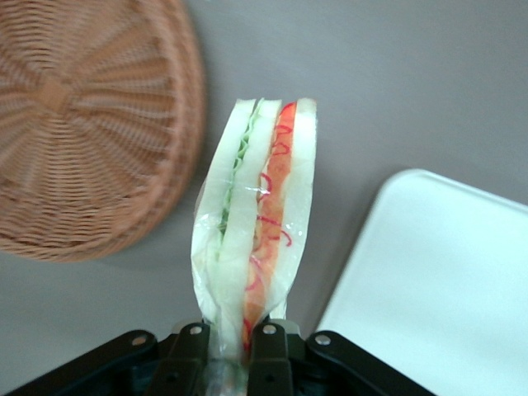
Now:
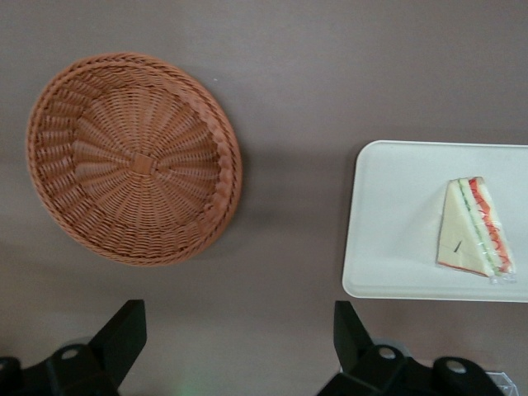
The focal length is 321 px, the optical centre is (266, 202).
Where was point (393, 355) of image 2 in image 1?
on the gripper
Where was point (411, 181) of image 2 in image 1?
[447, 244]
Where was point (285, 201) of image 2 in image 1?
hidden
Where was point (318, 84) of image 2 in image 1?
[358, 56]
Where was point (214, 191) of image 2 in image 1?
[152, 171]
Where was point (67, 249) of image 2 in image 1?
out of view
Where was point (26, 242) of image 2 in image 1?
out of view
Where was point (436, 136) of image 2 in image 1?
[507, 191]
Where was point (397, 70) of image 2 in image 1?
[484, 72]
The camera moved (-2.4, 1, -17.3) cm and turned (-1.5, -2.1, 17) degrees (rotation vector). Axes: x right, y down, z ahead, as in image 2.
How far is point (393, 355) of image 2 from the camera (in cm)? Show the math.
Match in image 1: it moves with the camera, so can't triangulate
Depth by eye: about 10.1 cm
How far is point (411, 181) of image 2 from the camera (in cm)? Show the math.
Match in image 1: (447, 244)
Lens distortion: small
With the camera's turn undone = (447, 244) rotated by (1.5, 2.1, -17) degrees = (466, 179)
Parallax in x = 466 - 411 = 55 px
Pixels from centre = 466 - 266 = 200 px
Depth = (focal length * move right - pixels from centre * move ahead) / parallax = (321 * (-2.4) - 200 * (-17.3)) / 55 = (-770.4 - (-3460)) / 55 = 2689.6 / 55 = 48.9 cm
